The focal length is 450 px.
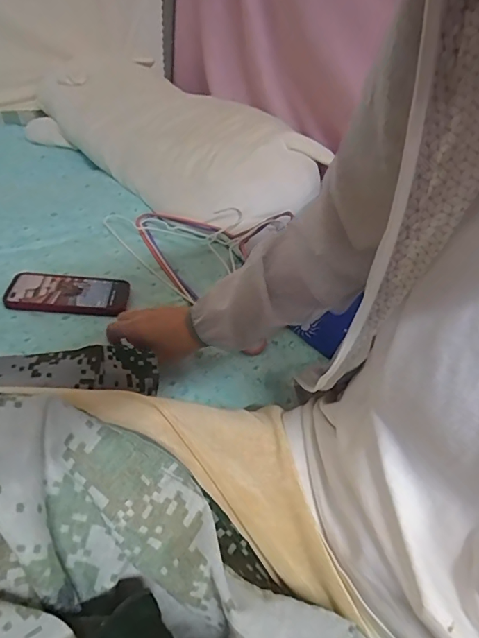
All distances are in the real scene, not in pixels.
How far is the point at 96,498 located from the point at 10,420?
0.229 ft

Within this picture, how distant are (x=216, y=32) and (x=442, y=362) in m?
1.157

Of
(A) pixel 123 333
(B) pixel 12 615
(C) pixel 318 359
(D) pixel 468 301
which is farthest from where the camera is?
(C) pixel 318 359

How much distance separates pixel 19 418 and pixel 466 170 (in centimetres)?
26.9

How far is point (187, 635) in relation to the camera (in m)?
0.296

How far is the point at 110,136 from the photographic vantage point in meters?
0.978

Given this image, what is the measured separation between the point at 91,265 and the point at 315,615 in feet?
1.980

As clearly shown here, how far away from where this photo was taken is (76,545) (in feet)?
0.942

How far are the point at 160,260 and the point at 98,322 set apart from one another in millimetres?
199

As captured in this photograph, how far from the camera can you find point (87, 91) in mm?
1074

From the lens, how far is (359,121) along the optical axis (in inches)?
10.92

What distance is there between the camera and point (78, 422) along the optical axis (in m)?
0.279

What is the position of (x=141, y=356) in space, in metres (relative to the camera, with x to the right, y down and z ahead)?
(-0.098, 0.037, 0.449)

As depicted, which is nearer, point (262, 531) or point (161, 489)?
point (161, 489)

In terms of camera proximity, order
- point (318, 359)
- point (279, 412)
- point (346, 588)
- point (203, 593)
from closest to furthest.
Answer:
point (203, 593)
point (346, 588)
point (279, 412)
point (318, 359)

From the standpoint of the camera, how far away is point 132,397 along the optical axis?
380 millimetres

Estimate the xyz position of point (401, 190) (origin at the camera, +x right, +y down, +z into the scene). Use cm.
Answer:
(7.5, -6.0, 20.7)

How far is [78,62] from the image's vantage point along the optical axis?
1.126 m

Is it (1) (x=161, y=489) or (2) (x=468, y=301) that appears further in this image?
(1) (x=161, y=489)

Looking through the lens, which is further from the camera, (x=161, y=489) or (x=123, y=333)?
(x=123, y=333)

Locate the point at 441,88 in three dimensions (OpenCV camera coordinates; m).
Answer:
(0.085, -0.097, 0.189)

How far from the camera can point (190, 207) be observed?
0.832m

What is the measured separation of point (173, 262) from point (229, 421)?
1.439 ft
